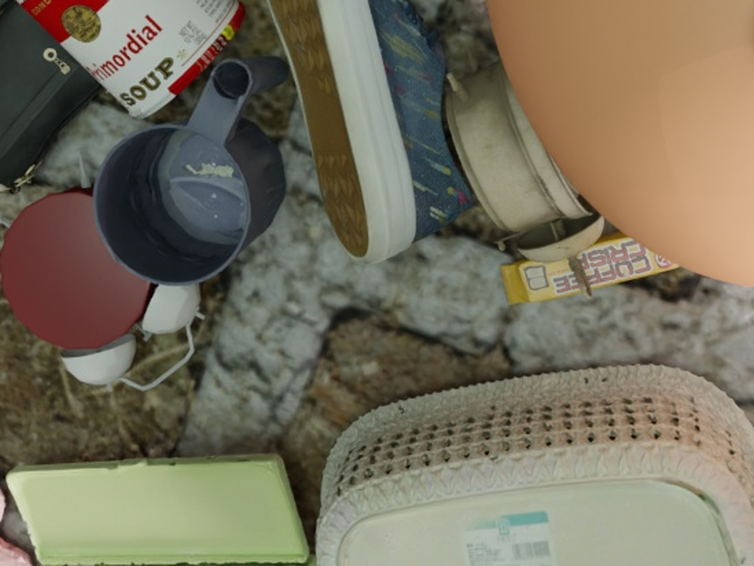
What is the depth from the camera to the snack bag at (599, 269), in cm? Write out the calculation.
Opposite edges: (507, 301), (669, 261)
Real span parallel to the image plane ~ 9.0 cm
Apparent span = sqrt((669 - 507)**2 + (301 - 261)**2) = 167 px
Focal length ~ 1260 px
Depth = focal length * real span / apparent span = 1260 * 9.0 / 167 = 67.9 cm
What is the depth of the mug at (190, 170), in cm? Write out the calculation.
Opposite edges: (96, 224), (289, 69)
Real span parallel to the image plane ~ 13.4 cm
Apparent span = sqrt((289 - 96)**2 + (224 - 69)**2) = 248 px
Depth = focal length * real span / apparent span = 1260 * 13.4 / 248 = 68.1 cm
